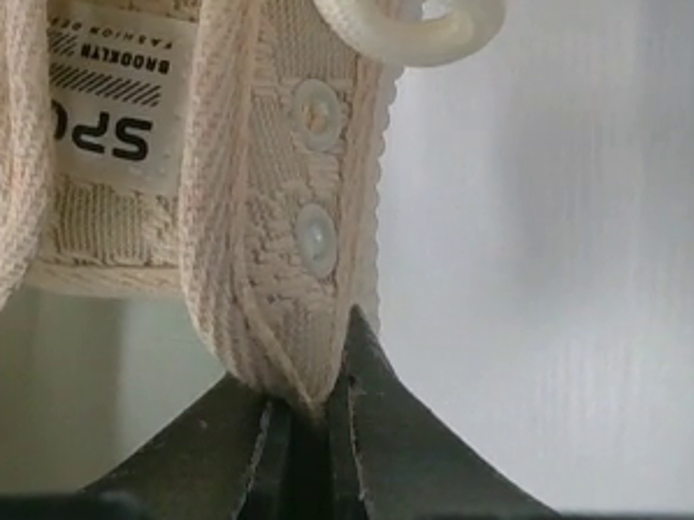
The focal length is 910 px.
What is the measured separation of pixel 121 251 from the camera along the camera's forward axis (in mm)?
118

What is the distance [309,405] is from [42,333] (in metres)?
0.06

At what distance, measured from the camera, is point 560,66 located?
30.9cm

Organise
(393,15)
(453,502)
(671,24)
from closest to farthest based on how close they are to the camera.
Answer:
(453,502) < (393,15) < (671,24)

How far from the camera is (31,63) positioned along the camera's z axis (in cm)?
10.5

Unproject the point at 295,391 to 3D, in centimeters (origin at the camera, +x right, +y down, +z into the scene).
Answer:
(-0.6, 1.4, 10.2)

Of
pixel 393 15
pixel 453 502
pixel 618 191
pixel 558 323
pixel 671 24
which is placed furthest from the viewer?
pixel 558 323

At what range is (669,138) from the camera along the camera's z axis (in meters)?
0.28

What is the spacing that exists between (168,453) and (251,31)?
4.8 centimetres

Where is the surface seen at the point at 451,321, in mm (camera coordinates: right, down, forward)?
(42, 24, 372)

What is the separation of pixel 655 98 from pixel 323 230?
208 millimetres

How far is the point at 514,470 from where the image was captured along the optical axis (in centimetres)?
36.4

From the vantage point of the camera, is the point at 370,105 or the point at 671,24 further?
the point at 671,24

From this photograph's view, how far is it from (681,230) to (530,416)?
10.0 centimetres

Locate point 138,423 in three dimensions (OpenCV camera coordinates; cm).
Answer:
(-3.4, 2.6, 14.8)

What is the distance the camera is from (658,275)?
0.30 m

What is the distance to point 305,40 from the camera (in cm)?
10.7

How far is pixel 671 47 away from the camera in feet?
0.91

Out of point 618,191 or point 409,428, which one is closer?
point 409,428

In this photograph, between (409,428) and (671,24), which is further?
(671,24)

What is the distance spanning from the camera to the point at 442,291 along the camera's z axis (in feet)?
1.22

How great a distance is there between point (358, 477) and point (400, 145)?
30.1 cm

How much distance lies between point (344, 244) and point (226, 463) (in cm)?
3.7
